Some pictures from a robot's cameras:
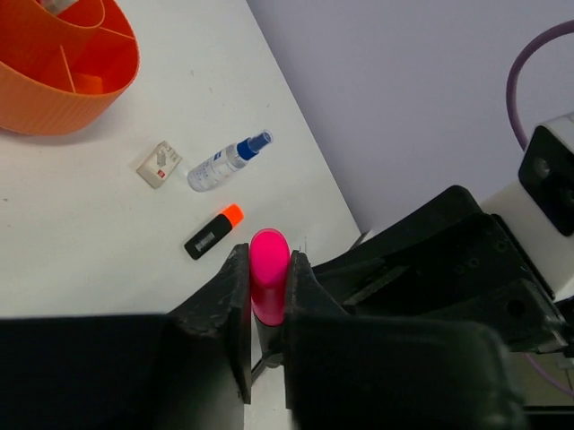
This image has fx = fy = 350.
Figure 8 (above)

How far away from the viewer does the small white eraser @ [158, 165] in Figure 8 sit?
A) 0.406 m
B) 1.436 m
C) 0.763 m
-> A
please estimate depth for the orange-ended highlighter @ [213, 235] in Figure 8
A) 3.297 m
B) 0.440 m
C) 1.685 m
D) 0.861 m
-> B
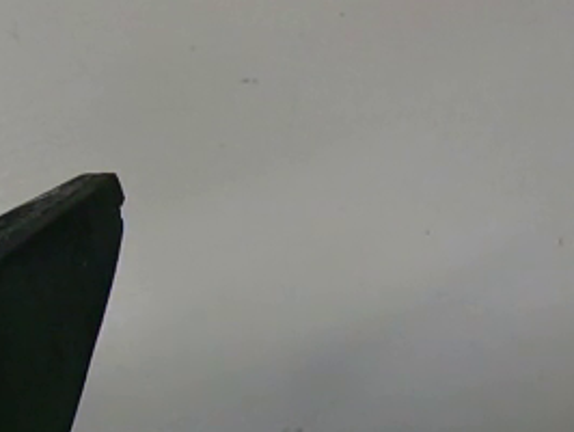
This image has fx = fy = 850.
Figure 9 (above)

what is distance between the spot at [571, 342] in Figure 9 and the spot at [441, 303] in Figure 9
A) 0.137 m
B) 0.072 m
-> B
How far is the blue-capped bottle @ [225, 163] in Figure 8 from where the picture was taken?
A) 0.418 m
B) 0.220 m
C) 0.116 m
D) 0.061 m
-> A
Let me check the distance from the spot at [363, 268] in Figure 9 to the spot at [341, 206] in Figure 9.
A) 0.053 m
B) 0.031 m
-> B
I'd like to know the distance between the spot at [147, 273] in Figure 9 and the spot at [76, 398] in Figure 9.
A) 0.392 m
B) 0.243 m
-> B
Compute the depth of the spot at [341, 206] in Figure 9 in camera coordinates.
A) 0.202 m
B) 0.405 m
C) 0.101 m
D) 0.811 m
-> B
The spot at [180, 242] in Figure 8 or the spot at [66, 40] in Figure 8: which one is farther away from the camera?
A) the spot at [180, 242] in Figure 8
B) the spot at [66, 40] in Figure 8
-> A
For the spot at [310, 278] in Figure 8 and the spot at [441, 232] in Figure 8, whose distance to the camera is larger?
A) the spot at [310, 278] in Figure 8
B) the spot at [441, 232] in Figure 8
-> B
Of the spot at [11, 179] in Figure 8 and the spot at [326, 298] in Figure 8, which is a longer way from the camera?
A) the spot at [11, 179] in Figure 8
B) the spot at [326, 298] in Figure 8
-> A
